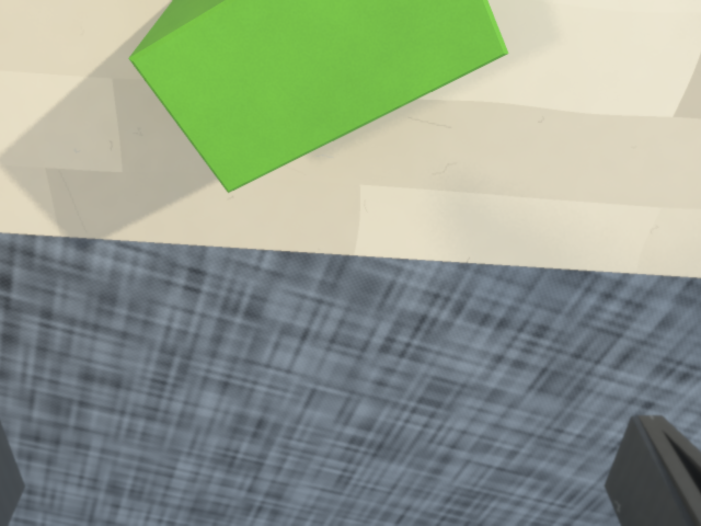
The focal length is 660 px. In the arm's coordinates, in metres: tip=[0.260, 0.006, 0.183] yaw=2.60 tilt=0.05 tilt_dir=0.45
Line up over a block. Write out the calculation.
Block: pixel (302, 70)
Going straight down, the gripper lands at: (331, 99)
Gap right in the image ≈ -0.008 m
Gap up in the image ≈ 0.008 m
Image right, in the arm's axes = (cos(yaw), sin(yaw)) = (cos(2.60), sin(2.60)) = (-0.857, 0.516)
Image up, in the arm's axes = (-sin(yaw), cos(yaw)) = (-0.516, -0.857)
Move = gap right · image right + gap up · image up = -0.008 · (-0.857, 0.516) + 0.008 · (-0.516, -0.857) = (0.003, -0.011) m
Goal = tip + move = (0.260, 0.006) + (0.003, -0.011) = (0.263, -0.005) m
Distance to move = √(0.003² + (-0.011)²) = 0.011 m
Lined up before the move (within 0.02 m)? 0.011 < 0.02, so yes
